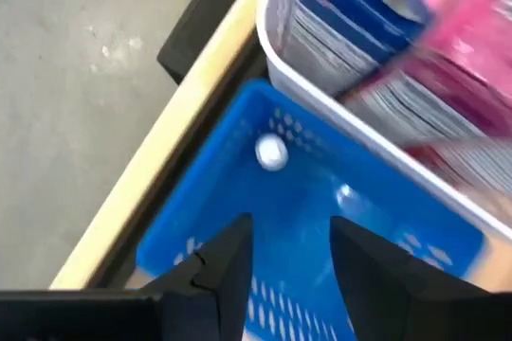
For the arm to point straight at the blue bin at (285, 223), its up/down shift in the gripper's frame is 5 centimeters down.
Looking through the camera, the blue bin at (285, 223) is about 21 centimeters away.
